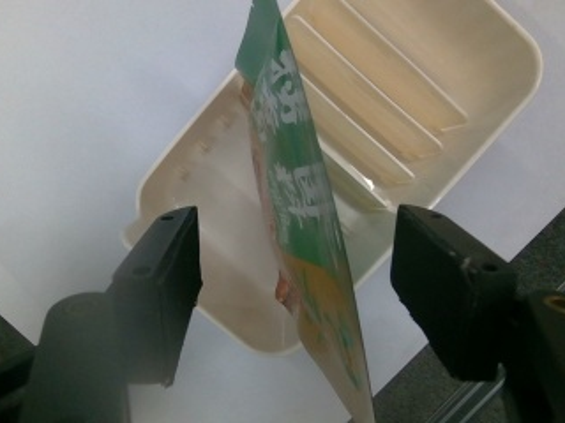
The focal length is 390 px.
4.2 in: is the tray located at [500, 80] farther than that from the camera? Yes.
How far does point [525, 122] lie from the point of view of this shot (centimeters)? 30.1 cm.
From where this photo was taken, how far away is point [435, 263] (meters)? 0.084 m.
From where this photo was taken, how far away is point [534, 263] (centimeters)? 98.1 cm.
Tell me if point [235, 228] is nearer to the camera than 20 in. Yes.
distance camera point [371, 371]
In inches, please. 12.6 in.
